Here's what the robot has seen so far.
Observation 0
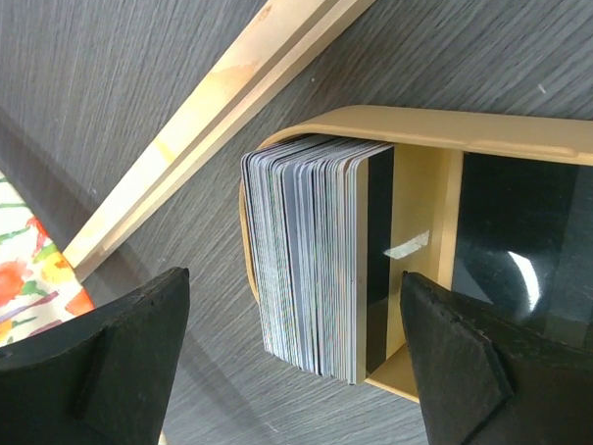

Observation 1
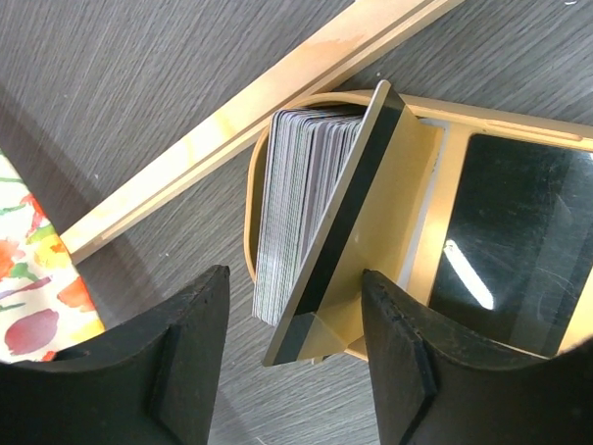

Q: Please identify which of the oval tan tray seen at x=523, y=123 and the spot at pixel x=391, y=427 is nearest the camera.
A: The spot at pixel x=391, y=427.
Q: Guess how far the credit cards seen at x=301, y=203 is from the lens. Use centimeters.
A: 14.8 centimetres.
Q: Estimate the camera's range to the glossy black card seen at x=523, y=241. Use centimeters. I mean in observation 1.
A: 16.3 centimetres.
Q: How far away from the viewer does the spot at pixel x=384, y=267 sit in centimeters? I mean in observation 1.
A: 16.8 centimetres.
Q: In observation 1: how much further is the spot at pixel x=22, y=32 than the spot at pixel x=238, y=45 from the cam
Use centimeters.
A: 7.3 centimetres.
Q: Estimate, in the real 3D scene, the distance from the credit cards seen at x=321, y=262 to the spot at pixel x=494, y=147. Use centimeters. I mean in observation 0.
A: 6.0 centimetres.
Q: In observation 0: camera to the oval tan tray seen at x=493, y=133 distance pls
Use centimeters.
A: 12.0 centimetres.
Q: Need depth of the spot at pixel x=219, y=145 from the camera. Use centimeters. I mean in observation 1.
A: 17.3 centimetres.
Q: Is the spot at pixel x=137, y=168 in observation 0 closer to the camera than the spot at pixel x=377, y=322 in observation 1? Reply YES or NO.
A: NO.
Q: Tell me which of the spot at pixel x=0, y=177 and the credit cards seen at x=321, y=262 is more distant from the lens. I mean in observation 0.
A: The spot at pixel x=0, y=177.
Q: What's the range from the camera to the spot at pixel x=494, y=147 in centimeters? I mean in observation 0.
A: 11.3 centimetres.
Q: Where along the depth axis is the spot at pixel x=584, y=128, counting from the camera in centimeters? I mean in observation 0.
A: 12.1 centimetres.
